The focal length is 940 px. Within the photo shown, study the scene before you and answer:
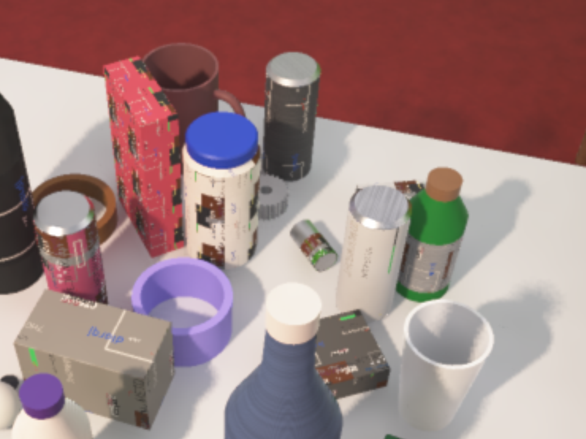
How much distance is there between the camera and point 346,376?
814mm

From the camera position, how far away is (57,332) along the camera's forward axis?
767 mm

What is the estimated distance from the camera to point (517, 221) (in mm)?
999

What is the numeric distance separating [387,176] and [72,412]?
502 millimetres

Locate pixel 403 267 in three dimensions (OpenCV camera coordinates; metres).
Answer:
(0.102, 0.045, 0.896)

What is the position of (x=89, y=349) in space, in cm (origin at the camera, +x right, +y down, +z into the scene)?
(-16.7, 10.7, 75.7)

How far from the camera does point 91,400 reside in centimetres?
78.6

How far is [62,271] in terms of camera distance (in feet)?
2.649

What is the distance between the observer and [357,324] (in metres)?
0.856

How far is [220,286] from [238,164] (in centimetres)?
11.3

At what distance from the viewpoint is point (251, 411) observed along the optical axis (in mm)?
565

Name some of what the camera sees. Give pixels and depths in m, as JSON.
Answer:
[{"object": "can", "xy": [70, 246], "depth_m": 0.786}, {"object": "battery", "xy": [314, 244], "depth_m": 0.926}, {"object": "cup", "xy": [445, 344], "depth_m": 0.806}]

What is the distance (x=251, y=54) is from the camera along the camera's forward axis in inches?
95.37
